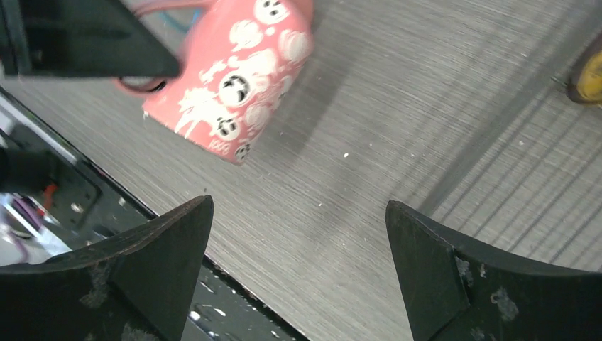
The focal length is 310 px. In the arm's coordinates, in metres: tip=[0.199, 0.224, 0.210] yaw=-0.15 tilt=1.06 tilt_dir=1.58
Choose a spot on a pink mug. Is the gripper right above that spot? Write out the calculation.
Pink mug: at (247, 46)
Spot straight below the gripper: (348, 214)
Error right in the picture ≈ -0.043 m
Error up in the picture ≈ 0.107 m
Picture right, in the arm's axes = (cos(yaw), sin(yaw)) = (cos(-0.15), sin(-0.15)) = (0.989, -0.149)
Picture up, in the arm's axes = (-sin(yaw), cos(yaw)) = (0.149, 0.989)
Move = error right × picture right + error up × picture up = -0.043 × (0.989, -0.149) + 0.107 × (0.149, 0.989) = (-0.027, 0.112) m
New position = tip + move = (0.199, 0.224) + (-0.027, 0.112) = (0.172, 0.336) m
Distance to move = √((-0.027)² + 0.112²) = 0.115 m
Lined up (within 0.02 m)? 0.115 ≥ 0.02, so no
